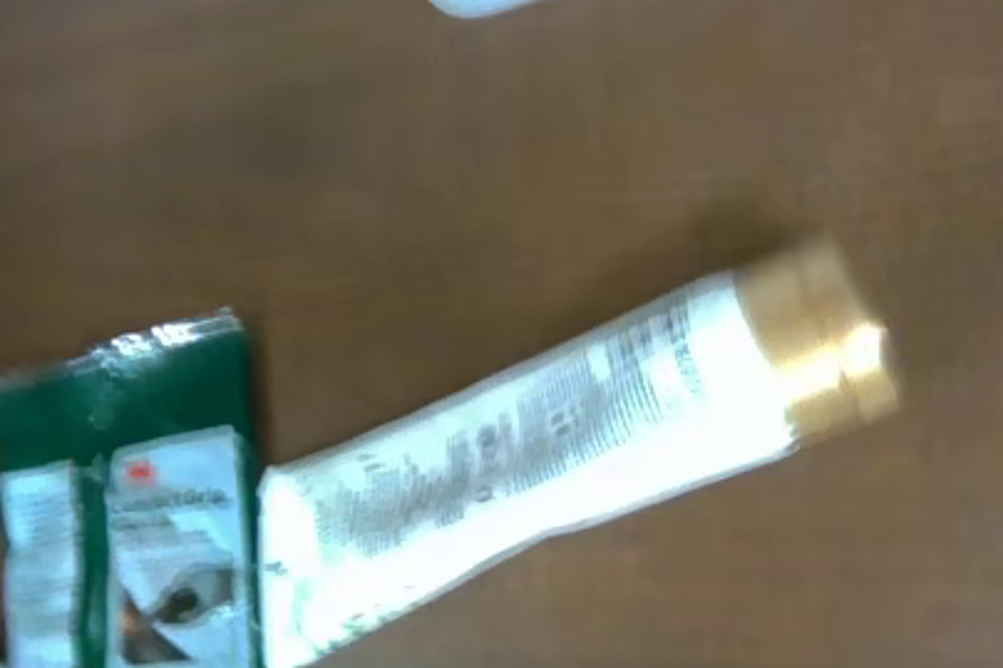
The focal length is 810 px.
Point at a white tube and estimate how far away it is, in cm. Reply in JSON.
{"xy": [736, 371], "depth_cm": 21.0}
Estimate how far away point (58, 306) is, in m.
0.369
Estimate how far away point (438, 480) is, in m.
0.257
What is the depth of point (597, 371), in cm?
23.5
